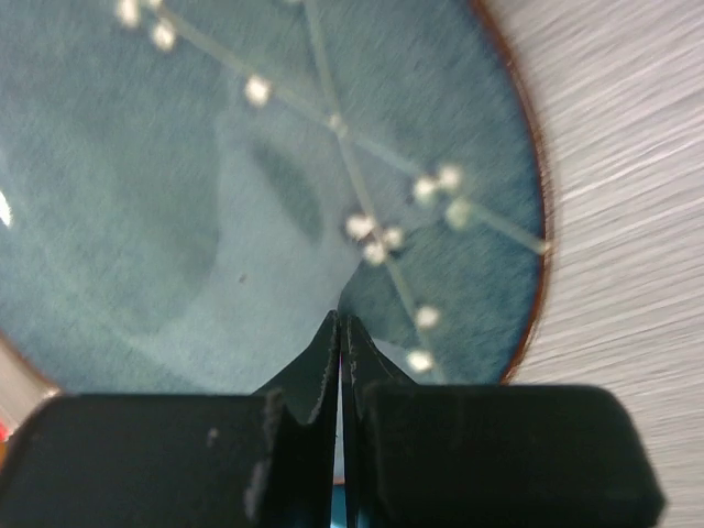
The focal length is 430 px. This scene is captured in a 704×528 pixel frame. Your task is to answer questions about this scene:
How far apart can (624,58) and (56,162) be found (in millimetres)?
177

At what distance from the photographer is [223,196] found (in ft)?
0.49

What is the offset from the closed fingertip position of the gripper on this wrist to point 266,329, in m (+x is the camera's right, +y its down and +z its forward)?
(-0.031, 0.007, 0.020)

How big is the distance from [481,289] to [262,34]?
0.10 meters

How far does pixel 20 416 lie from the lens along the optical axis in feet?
0.59

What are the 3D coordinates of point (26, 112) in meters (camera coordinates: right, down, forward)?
(-0.108, -0.051, 0.142)

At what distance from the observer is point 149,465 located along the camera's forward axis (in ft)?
0.10

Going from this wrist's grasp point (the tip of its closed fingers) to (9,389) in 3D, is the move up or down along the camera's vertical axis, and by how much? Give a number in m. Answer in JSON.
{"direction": "down", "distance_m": 0.033}

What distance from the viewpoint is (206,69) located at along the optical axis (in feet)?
0.42

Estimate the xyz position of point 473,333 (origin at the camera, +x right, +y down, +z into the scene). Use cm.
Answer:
(4.2, 2.4, 15.1)

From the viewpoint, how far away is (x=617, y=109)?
111 mm

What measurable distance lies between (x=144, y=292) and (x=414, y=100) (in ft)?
0.42

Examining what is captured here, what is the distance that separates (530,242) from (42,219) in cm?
17.5

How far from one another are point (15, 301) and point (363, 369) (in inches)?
6.46

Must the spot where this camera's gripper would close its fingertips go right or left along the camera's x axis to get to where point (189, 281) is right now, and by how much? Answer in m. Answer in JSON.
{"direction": "left", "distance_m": 0.060}

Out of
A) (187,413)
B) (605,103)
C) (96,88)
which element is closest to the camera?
(187,413)

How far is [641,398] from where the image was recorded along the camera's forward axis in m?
0.15

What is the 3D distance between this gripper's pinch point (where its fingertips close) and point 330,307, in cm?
1.0

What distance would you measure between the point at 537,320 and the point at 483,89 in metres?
0.08

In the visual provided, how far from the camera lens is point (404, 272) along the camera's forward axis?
14.4 cm

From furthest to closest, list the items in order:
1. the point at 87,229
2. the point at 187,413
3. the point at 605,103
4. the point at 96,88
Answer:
the point at 87,229 > the point at 96,88 > the point at 605,103 > the point at 187,413

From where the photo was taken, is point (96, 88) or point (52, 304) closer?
point (96, 88)

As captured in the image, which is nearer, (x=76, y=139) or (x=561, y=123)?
(x=561, y=123)

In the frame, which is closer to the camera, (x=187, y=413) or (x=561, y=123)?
(x=187, y=413)

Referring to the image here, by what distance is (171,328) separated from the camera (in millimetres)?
180

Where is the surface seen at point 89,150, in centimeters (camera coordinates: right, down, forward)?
(-9.0, -4.0, 14.6)

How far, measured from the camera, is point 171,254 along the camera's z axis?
0.530ft
